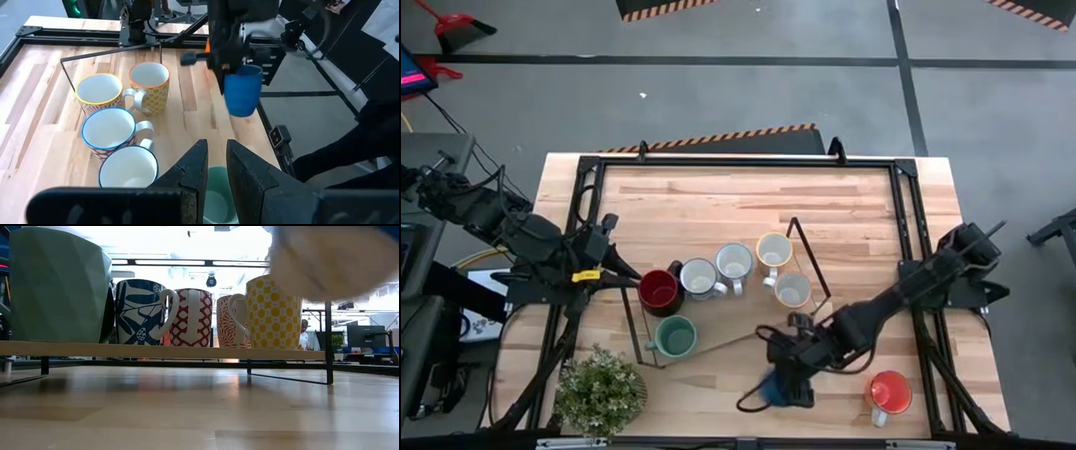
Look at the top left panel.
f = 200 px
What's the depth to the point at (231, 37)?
I'd estimate 36.2 centimeters.

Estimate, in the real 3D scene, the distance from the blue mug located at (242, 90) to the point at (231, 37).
Best guess: 11.2 centimeters.

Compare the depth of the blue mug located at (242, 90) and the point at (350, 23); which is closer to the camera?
the blue mug located at (242, 90)

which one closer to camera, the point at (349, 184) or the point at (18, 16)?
I'd say the point at (349, 184).

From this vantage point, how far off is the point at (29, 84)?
Roughly 56.2 centimeters from the viewpoint.

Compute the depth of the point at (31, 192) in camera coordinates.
I'd say 39.5 centimeters.

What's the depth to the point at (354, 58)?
About 219.0 centimeters from the camera.

